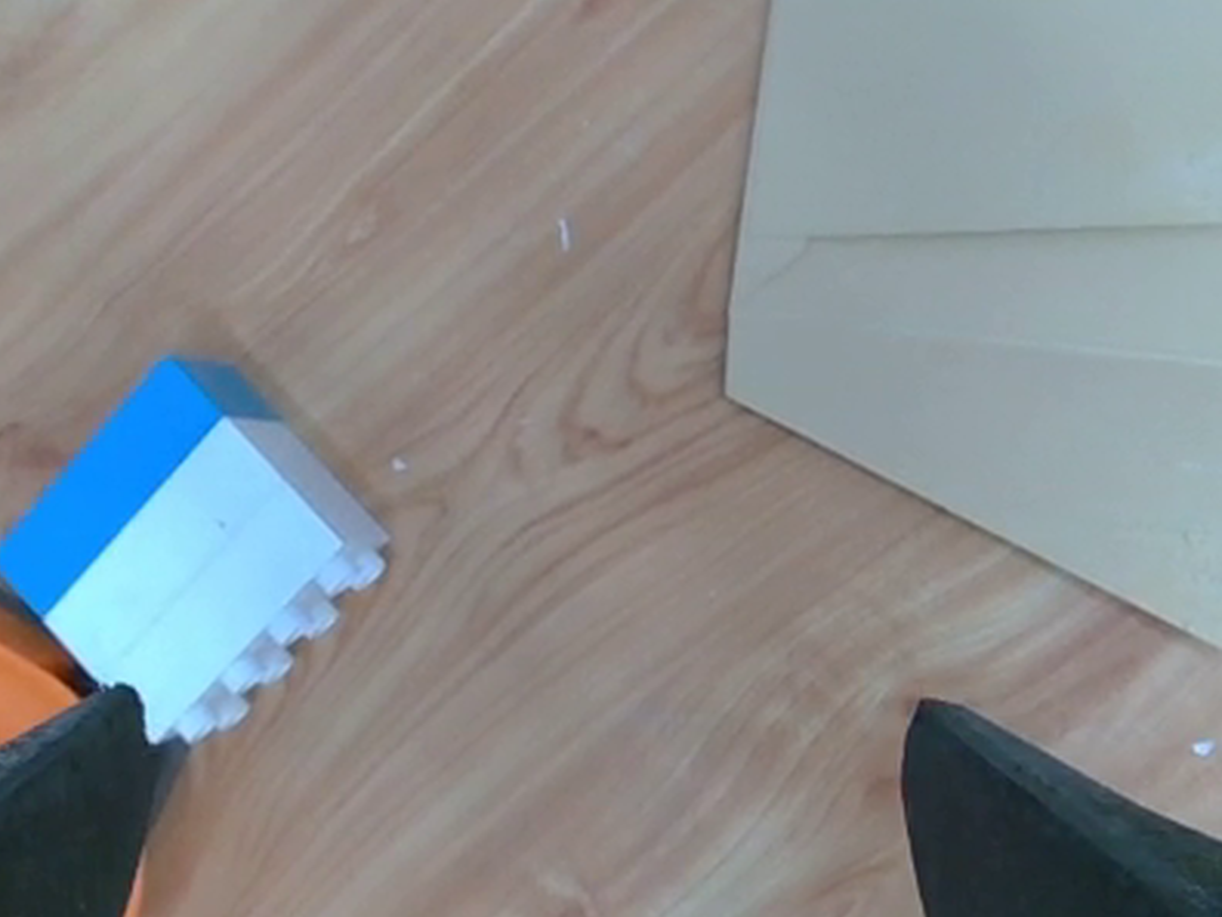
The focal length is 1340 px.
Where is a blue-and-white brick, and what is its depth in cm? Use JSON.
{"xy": [195, 538], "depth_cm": 28.8}
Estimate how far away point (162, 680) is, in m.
0.29
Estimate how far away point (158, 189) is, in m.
0.32
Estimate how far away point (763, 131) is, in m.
0.29
